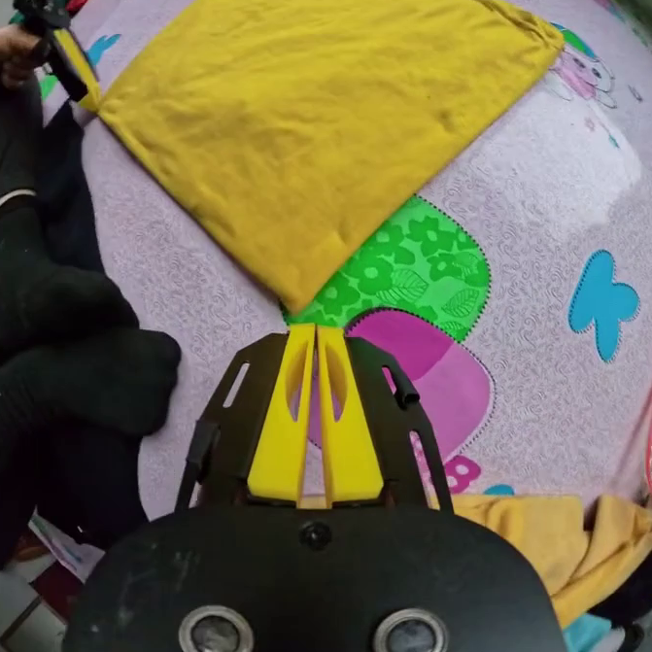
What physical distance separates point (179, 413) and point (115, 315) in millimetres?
111

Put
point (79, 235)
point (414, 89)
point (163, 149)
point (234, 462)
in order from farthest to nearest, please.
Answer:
1. point (79, 235)
2. point (163, 149)
3. point (414, 89)
4. point (234, 462)

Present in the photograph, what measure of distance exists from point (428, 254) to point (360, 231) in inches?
2.01

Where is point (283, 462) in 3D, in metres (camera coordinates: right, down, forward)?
(-0.011, 0.034, 0.064)

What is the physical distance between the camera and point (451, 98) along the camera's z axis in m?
0.148

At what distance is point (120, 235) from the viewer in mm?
214

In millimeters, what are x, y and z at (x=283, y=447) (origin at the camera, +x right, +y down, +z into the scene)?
(-11, 32, 67)

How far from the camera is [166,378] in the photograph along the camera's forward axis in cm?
21.7

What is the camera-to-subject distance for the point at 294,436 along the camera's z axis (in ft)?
0.231

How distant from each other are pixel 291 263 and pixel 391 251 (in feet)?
0.229

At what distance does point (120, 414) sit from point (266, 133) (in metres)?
0.255

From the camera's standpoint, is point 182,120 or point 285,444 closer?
point 285,444

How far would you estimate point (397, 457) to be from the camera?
6.7 cm

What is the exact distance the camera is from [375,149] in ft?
0.537

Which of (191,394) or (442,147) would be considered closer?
(442,147)

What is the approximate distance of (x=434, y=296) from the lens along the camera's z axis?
185 mm

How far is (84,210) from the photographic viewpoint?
0.688 feet

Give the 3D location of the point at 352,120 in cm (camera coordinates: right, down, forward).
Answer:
(2.0, -14.4, 16.0)

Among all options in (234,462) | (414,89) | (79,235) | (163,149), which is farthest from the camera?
(79,235)

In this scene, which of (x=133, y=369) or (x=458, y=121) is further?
(x=133, y=369)

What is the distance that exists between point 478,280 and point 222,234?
192 mm

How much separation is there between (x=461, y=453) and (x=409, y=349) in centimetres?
10.5

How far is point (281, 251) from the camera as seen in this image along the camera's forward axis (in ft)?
0.605
